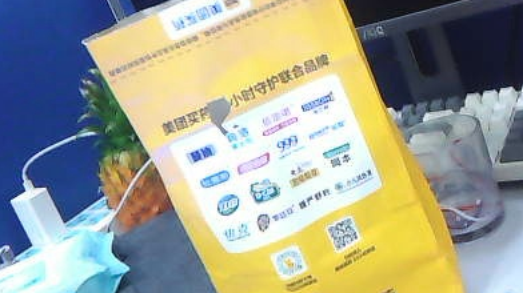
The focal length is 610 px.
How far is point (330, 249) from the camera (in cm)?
40.8
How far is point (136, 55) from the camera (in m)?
0.367
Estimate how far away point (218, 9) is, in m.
0.366
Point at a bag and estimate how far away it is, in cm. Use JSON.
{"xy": [242, 84], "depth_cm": 37.8}
